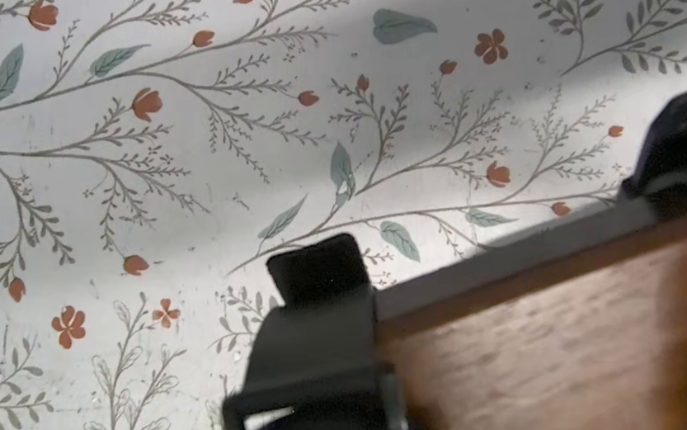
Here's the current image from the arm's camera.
Of the surface at (653,0) and the stand near (552,394), the one with the larger depth is the surface at (653,0).
In this image, the depth of the surface at (658,405) is roughly 9.8 cm.
The scene depth at the surface at (234,79) is 27.0 cm.
The range from the camera to the surface at (222,3) is 27.8 cm.
